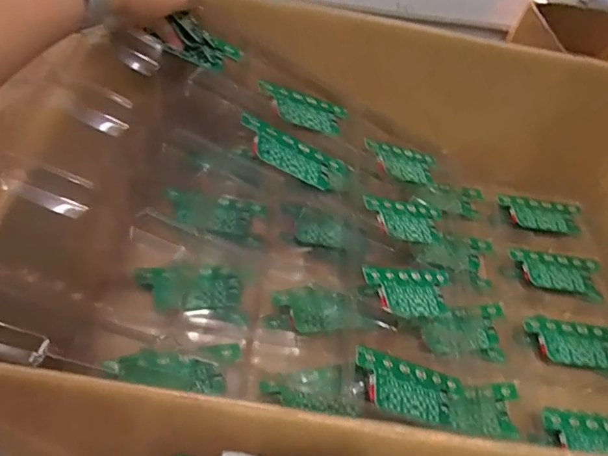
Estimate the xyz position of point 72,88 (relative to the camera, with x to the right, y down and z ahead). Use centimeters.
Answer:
(-21.1, -12.8, 43.8)

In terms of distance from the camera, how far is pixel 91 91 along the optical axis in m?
0.446

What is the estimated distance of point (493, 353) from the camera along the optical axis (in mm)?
575

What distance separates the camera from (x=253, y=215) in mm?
649

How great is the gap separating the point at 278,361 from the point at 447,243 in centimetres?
28.5

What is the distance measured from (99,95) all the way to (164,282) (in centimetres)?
21.7

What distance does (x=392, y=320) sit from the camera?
1.677ft

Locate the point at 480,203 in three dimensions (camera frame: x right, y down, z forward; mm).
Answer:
(258, -36, 704)

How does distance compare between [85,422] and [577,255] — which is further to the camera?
[577,255]

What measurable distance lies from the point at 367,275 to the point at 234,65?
29.8cm

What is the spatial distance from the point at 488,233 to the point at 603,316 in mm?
177

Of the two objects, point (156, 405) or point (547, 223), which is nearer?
point (156, 405)

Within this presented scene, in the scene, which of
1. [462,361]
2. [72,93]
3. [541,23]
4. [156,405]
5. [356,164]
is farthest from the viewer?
[541,23]

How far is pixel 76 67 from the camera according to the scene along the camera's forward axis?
45.4cm

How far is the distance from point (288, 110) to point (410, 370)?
1.058ft

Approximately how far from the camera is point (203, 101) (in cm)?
54.0

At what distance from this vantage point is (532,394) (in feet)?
1.786

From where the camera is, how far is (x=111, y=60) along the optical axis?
49.1cm

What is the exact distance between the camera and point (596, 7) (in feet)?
3.980

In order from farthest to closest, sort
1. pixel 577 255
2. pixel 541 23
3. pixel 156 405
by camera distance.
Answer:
1. pixel 541 23
2. pixel 577 255
3. pixel 156 405

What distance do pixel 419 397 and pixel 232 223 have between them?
0.313 meters

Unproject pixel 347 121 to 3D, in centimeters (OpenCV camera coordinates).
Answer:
(6.0, -14.8, 67.0)

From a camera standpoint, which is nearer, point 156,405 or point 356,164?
point 156,405
